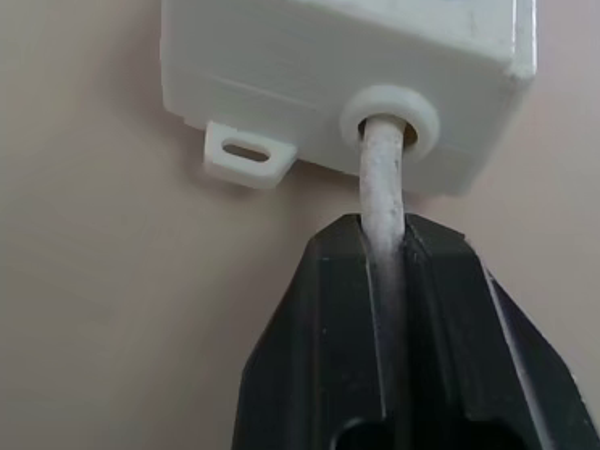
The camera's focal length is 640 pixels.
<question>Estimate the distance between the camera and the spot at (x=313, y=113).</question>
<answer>4.1 inches</answer>
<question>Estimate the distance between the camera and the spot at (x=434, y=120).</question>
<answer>3.9 inches</answer>
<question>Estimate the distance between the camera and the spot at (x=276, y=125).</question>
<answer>4.2 inches</answer>
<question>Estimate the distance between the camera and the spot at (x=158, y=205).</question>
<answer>4.6 inches</answer>
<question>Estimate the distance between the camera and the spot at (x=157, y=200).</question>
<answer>4.6 inches</answer>
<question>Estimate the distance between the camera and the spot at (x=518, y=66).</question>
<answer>3.6 inches</answer>
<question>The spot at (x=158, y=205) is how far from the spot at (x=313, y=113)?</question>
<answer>1.3 inches</answer>
